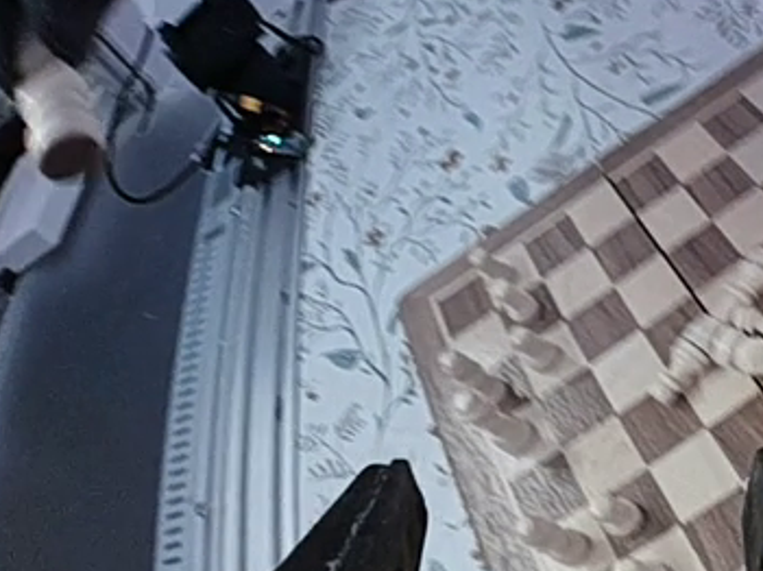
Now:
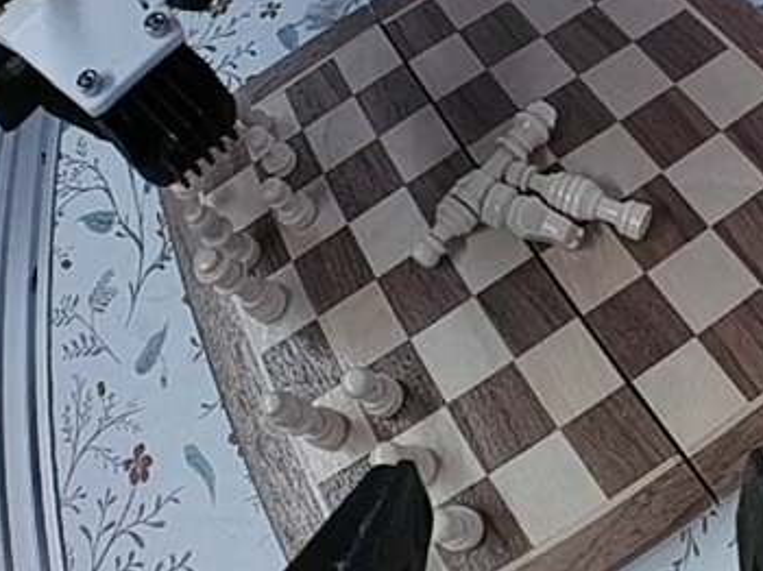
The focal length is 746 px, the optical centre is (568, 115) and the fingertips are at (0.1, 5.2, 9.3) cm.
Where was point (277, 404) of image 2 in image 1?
[530, 527]
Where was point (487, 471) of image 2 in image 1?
out of view
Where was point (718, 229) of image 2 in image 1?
out of view
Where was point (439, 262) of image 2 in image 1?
[674, 398]
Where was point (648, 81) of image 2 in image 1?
out of view
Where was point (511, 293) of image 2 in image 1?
[739, 423]
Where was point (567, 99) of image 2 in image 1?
out of view
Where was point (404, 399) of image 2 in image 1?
[642, 521]
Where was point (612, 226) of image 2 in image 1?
out of view
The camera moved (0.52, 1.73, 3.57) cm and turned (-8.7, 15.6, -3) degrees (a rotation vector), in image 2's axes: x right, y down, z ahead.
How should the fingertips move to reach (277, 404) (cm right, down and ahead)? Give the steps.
Match in image 1: (530, 527)
Lens distortion: too large to triangulate
Estimated depth ≈ 21.9 cm
Right of the camera ≈ -9.5 cm
Down from the camera ≈ 9.5 cm
From the fingertips = (right, down, depth) - fingertips = (-9.5, 9.5, 21.9) - (0.1, 5.2, 9.3) = (-9.6, 4.3, 12.6) cm
Between the fingers? no
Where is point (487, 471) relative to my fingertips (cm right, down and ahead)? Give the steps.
Match in image 1: out of view, so can't triangulate
Estimated depth ≈ 23.4 cm
Right of the camera ≈ -2.8 cm
Down from the camera ≈ 12.2 cm
From the fingertips = (right, down, depth) - fingertips = (-2.8, 12.2, 23.4) - (0.1, 5.2, 9.3) = (-2.9, 7.0, 14.1) cm
Between the fingers? no
